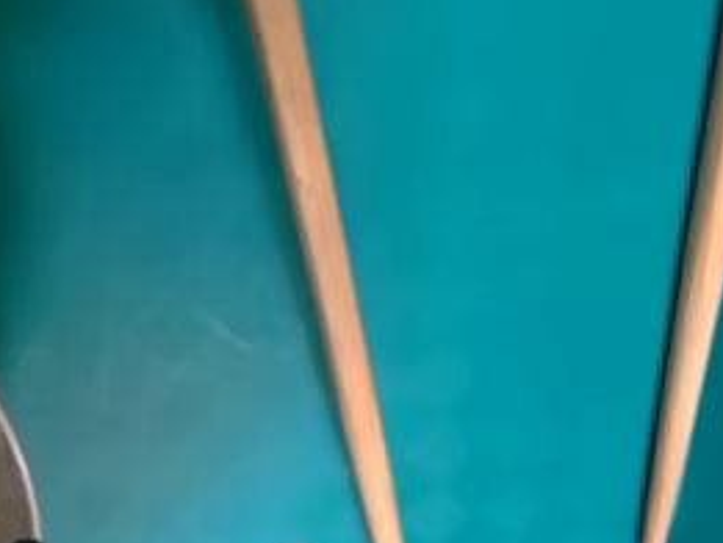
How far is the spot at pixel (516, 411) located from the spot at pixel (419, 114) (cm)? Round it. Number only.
7

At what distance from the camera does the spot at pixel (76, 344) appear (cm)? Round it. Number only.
16

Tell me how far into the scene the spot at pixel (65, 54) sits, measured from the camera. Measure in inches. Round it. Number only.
5

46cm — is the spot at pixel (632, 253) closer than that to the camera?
Yes

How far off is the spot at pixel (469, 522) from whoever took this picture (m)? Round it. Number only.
0.21

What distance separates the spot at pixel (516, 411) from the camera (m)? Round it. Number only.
0.20

